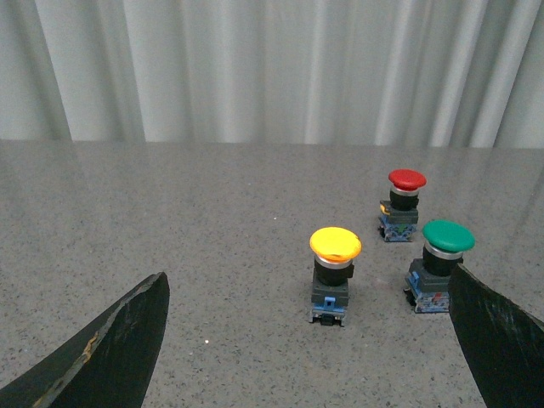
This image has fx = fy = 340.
A card covers exactly one half of the image, left or right. Which half must it be if the red button near (401, 206) is showing?
left
If someone viewed this photo upside down, would the red button near (401, 206) look lower than the green button near (441, 268) to them?
yes
If I tell a helper to swap the yellow button near (333, 272) with the green button near (441, 268), in which direction would they carry the green button near (441, 268) across the image, left or right?
left
A hand sweeping in sideways from the right side of the frame would come level with which one first, the yellow button near (333, 272) or the green button near (441, 268)?
the green button
